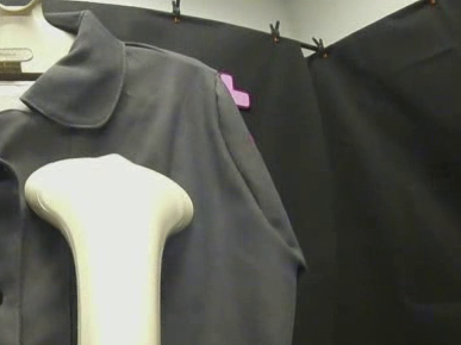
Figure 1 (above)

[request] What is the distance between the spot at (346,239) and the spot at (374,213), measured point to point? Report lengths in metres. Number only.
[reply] 0.14
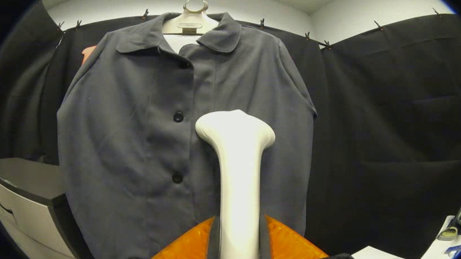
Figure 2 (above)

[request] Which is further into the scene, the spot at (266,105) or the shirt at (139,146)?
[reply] spot at (266,105)
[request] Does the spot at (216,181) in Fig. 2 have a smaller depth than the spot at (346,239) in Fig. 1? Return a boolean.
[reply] true
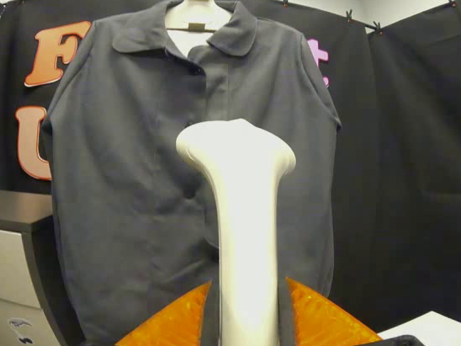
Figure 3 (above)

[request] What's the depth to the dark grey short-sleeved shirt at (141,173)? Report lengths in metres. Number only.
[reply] 0.35
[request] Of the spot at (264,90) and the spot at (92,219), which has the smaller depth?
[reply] spot at (92,219)
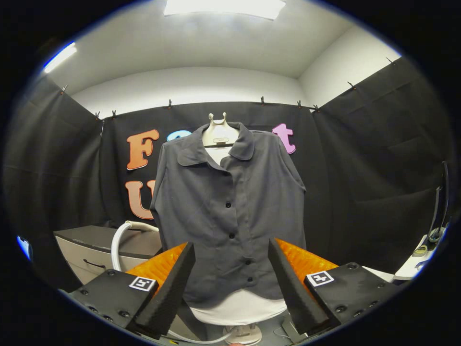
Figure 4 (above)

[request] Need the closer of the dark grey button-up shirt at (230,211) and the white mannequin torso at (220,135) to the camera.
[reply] dark grey button-up shirt
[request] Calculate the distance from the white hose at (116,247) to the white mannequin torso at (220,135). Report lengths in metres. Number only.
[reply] 0.54
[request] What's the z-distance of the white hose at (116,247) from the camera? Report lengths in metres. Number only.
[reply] 0.33
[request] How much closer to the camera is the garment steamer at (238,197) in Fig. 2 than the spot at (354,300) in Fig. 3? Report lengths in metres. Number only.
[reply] 1.06
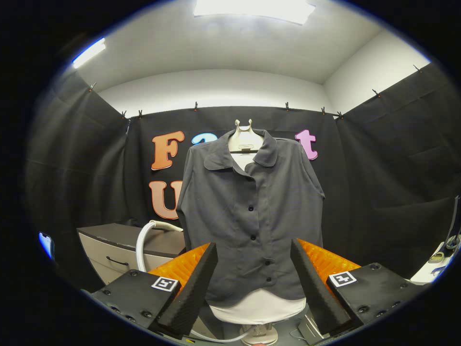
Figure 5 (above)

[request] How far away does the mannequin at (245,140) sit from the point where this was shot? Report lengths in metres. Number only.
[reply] 0.54
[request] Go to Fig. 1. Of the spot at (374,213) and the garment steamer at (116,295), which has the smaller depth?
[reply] garment steamer at (116,295)
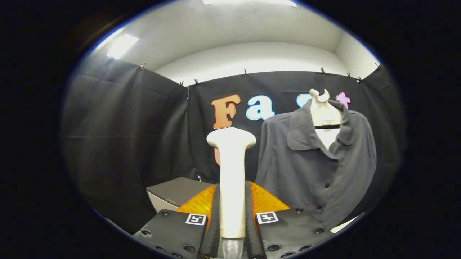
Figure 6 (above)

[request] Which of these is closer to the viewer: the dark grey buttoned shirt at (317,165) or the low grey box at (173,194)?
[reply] dark grey buttoned shirt
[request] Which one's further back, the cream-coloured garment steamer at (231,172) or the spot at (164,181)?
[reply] spot at (164,181)
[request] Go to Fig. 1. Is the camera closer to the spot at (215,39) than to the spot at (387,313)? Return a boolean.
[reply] false
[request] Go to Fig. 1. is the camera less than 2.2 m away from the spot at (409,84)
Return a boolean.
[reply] true
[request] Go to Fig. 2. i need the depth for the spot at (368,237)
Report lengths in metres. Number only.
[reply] 0.69
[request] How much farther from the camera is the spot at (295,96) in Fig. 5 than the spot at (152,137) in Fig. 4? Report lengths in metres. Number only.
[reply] 0.90
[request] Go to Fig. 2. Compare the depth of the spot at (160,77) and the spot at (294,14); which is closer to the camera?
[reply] spot at (160,77)
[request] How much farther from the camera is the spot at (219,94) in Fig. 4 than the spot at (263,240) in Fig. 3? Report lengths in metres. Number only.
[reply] 1.69
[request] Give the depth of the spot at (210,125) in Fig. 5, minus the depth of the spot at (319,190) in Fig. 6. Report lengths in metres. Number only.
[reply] 1.01
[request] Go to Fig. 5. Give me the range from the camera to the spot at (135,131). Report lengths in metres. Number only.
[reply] 1.19
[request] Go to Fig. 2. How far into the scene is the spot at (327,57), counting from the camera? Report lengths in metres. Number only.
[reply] 1.32
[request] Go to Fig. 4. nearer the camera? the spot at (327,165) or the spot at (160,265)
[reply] spot at (160,265)
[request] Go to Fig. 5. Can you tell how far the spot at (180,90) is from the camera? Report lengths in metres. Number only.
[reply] 1.85
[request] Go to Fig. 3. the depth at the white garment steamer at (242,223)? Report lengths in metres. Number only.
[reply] 0.15
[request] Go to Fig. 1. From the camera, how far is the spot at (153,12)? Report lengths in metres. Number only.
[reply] 1.24
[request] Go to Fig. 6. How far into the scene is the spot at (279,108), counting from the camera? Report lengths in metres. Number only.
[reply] 0.91
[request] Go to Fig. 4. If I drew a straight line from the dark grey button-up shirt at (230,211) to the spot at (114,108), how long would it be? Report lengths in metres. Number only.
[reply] 2.18
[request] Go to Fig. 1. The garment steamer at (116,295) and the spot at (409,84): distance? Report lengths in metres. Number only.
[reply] 1.36
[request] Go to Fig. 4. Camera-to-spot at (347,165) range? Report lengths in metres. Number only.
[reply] 1.08
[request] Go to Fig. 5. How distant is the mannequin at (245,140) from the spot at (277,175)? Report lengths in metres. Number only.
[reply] 0.18
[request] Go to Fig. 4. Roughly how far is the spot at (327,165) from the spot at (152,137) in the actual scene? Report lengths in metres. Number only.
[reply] 1.54
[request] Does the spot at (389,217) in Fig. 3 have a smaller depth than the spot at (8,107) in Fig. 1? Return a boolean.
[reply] false
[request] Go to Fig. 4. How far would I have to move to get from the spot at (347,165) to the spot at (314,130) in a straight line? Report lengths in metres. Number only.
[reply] 0.53
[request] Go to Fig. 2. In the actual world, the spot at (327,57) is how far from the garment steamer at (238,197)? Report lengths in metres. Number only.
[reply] 1.66
